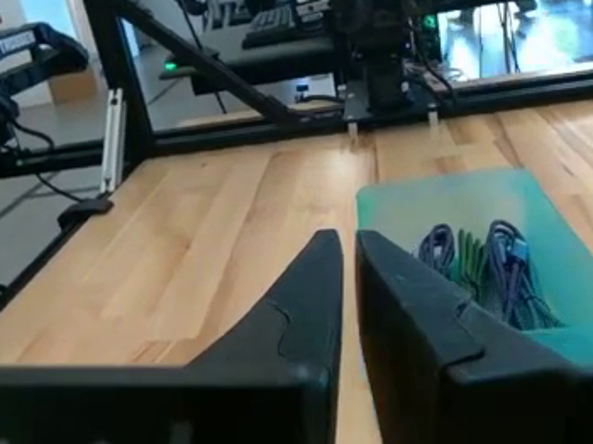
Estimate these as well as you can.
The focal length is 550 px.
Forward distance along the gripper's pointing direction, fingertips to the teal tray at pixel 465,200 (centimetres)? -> Only counting the approach direction, the teal tray at pixel 465,200 is forward of the fingertip plane by 28.7 centimetres.
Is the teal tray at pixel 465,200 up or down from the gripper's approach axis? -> In the tool frame, the vertical direction toward the teal tray at pixel 465,200 is down.
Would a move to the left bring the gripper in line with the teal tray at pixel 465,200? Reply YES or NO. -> NO
